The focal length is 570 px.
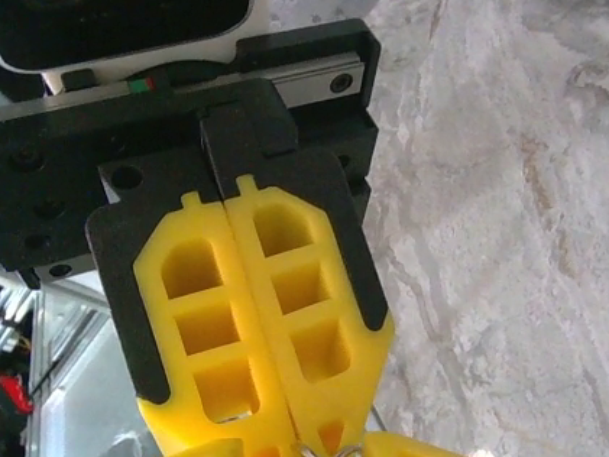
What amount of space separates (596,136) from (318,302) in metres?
0.344

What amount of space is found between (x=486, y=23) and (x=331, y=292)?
0.473 metres

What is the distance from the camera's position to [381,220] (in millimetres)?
500

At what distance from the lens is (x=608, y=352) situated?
1.040 ft

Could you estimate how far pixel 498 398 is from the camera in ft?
1.157

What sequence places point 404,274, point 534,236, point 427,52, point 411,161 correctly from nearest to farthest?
point 534,236
point 404,274
point 411,161
point 427,52

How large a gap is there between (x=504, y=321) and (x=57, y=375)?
75.7 centimetres

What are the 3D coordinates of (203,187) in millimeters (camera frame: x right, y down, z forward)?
(-19, -8, 104)

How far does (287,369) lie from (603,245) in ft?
1.023

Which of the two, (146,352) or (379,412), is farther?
(379,412)

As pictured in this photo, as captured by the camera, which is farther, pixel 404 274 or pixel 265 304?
pixel 404 274

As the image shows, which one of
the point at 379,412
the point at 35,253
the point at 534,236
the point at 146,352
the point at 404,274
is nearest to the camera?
the point at 146,352

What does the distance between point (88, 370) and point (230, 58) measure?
0.781 m

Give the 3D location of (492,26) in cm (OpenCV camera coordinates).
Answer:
(16.3, -17.5, 49.7)

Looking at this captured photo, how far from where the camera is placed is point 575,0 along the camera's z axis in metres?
0.441

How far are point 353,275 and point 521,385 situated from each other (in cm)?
28.9

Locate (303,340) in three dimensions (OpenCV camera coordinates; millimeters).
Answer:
(0, 20, 98)

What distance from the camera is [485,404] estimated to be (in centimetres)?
35.7

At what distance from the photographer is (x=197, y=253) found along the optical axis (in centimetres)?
10.0

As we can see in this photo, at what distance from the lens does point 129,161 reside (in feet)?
0.334

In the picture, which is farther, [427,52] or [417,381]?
[427,52]

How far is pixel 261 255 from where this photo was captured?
0.323ft

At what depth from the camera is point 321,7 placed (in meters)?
0.707
